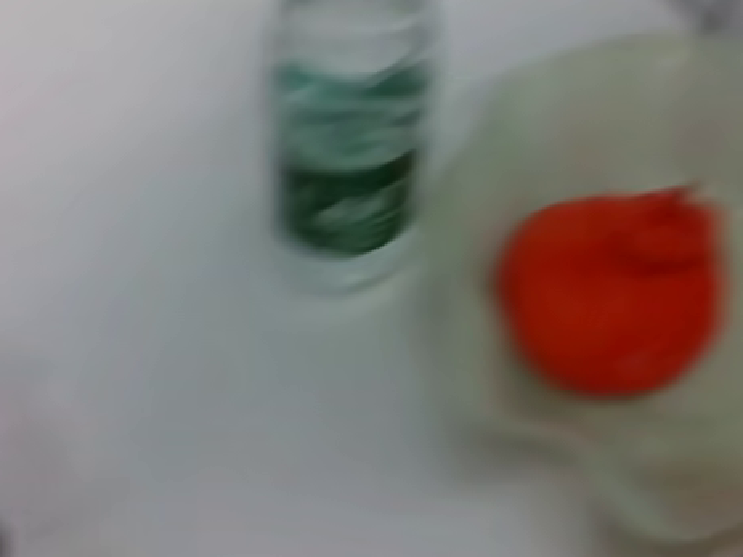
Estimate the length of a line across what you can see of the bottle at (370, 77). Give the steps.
Physical size: about 5.3 cm
Endpoints: (272, 77), (432, 77)
Apparent size = 432 - 272 = 160 px
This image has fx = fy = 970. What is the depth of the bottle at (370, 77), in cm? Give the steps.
Depth = focal length * physical size / apparent size = 970 * 5.3 / 160 = 32.1 cm
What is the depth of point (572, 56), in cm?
39.8
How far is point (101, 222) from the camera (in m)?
0.412
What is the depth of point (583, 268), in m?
0.347
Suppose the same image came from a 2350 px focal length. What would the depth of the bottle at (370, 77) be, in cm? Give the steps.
Depth = focal length * physical size / apparent size = 2350 * 5.3 / 160 = 77.8 cm
